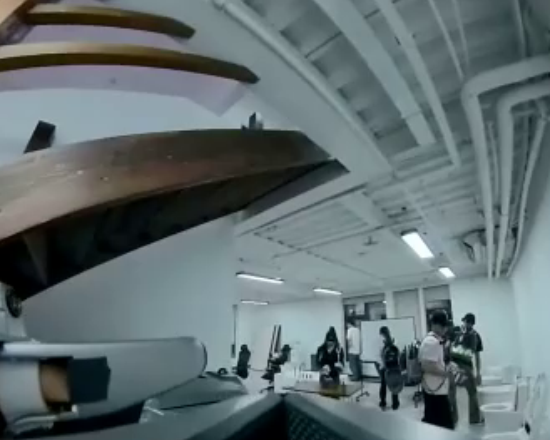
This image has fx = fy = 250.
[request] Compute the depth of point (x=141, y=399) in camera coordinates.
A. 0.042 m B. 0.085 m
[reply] B
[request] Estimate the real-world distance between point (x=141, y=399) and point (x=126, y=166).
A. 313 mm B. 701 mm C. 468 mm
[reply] B
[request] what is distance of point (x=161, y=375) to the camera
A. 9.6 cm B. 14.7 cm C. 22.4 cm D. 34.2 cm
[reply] A
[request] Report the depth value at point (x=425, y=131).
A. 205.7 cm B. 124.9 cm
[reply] B
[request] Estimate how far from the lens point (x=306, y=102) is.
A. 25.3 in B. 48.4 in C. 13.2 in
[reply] B
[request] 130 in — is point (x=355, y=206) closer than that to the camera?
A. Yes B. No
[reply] A
